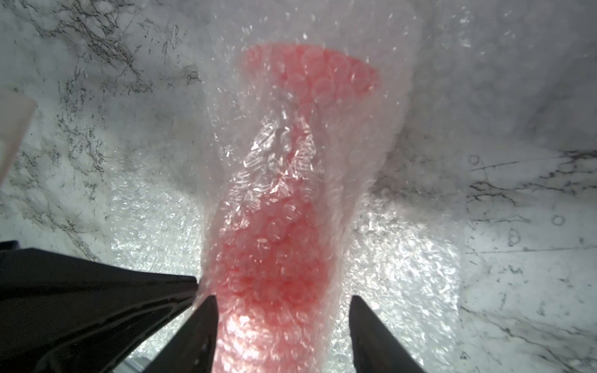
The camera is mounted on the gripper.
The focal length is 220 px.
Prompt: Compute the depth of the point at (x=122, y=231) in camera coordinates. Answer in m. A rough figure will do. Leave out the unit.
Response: 0.24

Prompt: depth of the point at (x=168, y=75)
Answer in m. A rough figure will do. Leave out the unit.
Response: 0.20

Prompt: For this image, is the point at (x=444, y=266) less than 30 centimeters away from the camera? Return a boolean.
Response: true

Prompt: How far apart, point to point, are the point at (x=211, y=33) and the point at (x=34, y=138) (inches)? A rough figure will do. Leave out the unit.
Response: 11

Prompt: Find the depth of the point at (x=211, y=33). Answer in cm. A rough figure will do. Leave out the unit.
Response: 18

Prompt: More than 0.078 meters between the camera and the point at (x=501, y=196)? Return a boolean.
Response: true

